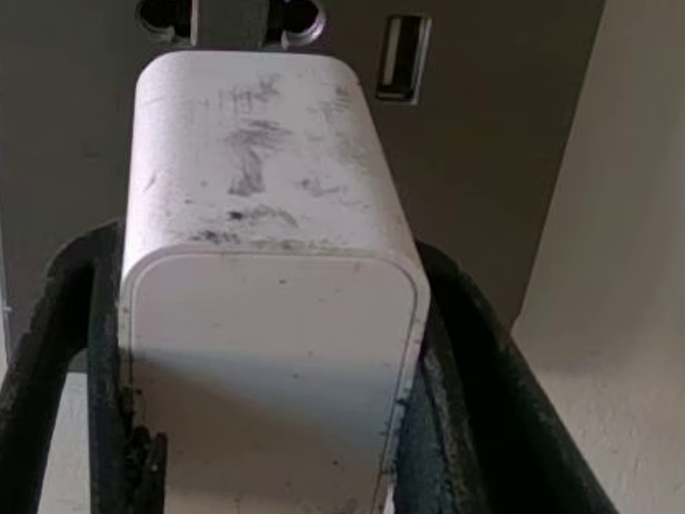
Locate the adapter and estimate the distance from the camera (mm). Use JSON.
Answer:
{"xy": [268, 362], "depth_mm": 105}

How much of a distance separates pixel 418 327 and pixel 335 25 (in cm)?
7.0

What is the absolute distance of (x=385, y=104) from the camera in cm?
16.9

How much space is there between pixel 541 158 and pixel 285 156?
2.84 inches

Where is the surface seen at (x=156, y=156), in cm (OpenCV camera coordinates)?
(-2.0, -1.1, 11.4)

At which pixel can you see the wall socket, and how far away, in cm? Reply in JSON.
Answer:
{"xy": [505, 33], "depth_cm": 16.6}

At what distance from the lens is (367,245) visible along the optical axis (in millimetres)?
102

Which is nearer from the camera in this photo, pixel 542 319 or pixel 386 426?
pixel 386 426

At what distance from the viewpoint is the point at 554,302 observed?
20.1 centimetres

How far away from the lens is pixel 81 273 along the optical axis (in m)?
0.117

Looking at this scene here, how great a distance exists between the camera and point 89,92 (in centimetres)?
16.3

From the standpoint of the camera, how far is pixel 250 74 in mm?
133

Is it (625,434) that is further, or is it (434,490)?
(625,434)

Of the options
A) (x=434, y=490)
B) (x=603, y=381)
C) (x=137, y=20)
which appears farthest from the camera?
(x=603, y=381)

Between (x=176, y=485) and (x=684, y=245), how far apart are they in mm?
119

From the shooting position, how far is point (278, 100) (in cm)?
12.7

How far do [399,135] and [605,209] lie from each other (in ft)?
0.140

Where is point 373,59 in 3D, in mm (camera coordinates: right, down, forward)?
(4, -30, 165)

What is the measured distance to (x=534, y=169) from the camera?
0.583 feet
